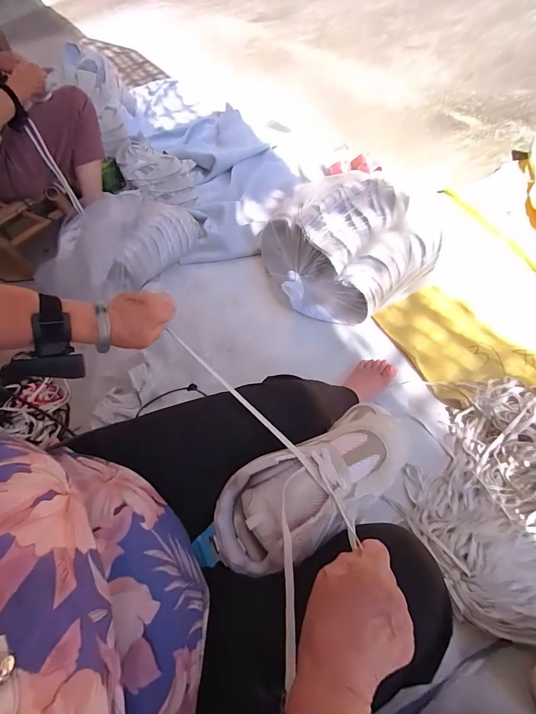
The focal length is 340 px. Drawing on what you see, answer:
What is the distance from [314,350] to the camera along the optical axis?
907 millimetres

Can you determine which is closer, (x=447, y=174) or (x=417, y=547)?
(x=417, y=547)

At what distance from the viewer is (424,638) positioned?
35.4 centimetres

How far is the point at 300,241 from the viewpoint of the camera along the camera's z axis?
91.6 centimetres

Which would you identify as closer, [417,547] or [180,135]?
[417,547]

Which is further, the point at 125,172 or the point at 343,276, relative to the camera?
the point at 125,172

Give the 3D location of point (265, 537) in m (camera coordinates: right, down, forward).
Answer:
(-0.005, 0.190, 0.365)

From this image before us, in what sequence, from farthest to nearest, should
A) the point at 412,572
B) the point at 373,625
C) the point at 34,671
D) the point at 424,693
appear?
the point at 424,693 > the point at 412,572 > the point at 373,625 > the point at 34,671

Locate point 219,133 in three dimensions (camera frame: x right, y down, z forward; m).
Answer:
(-0.228, -1.032, 1.502)

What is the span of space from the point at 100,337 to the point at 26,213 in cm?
102.8

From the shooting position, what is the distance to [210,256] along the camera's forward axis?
1144 mm

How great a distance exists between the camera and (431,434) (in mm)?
794

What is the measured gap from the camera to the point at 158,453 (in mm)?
531

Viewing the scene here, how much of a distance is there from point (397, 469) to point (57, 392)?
909mm

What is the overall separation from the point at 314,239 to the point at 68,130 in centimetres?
86.8

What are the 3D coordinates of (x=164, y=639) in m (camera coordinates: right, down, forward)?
(-0.078, 0.208, 0.254)

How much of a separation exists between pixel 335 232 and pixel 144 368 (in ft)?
1.948

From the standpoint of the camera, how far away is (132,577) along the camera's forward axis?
0.260 m

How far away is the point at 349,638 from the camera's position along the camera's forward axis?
246 millimetres

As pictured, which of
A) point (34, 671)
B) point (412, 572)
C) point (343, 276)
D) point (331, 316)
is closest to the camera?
point (34, 671)

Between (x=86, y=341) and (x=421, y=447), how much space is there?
28.15 inches

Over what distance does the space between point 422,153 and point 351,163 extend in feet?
1.087

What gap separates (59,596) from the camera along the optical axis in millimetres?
177
